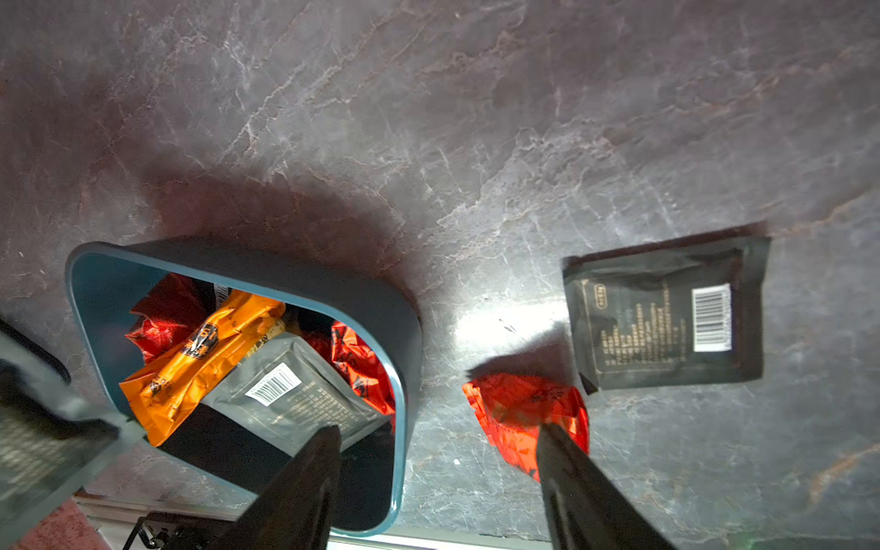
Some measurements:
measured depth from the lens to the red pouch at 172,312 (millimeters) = 237
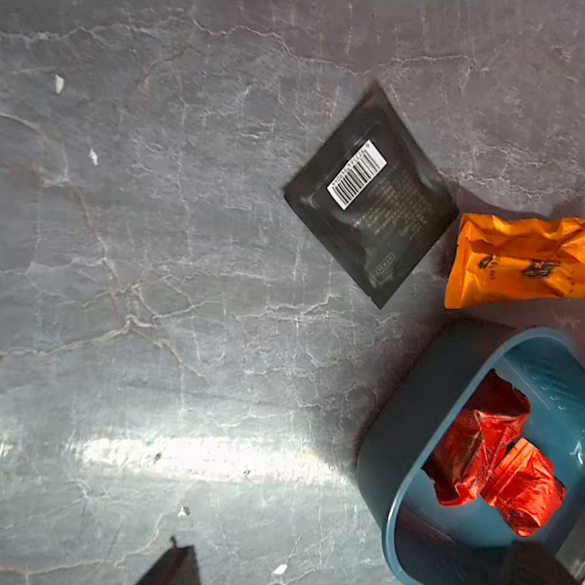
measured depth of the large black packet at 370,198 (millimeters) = 263
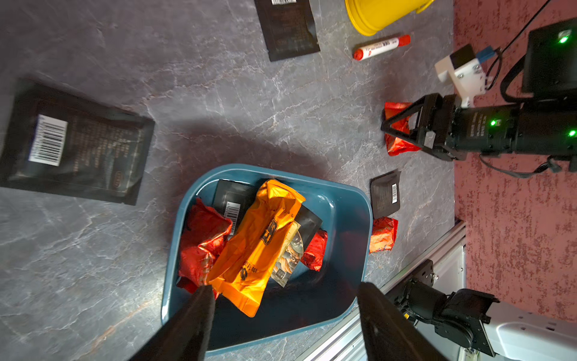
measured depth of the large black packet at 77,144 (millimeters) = 174
